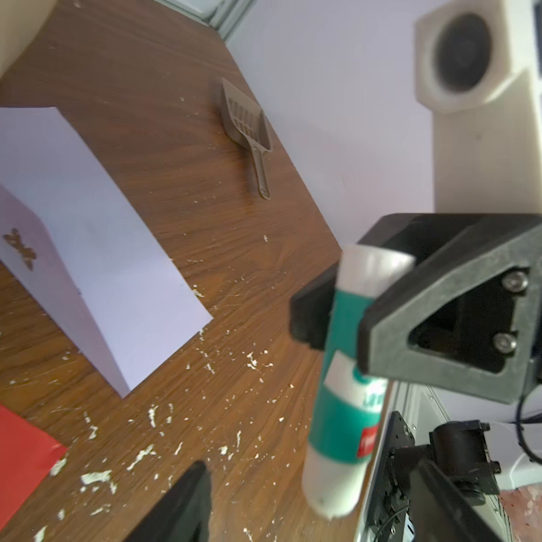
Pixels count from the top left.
Prompt: Before grasping the purple envelope, what lateral and vertical alignment move is needed?
Response: Approximately 19.1 cm to the left and 1.9 cm up.

Prompt: Find the offset of the glue stick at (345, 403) from the fingertip point, expressed in the gripper frame.
Response: Should be 1.1 cm to the right, 1.7 cm up and 0.8 cm forward.

Prompt: Forward distance along the gripper's pointing direction, fingertips to the purple envelope?
Response: About 16.7 cm, forward only.

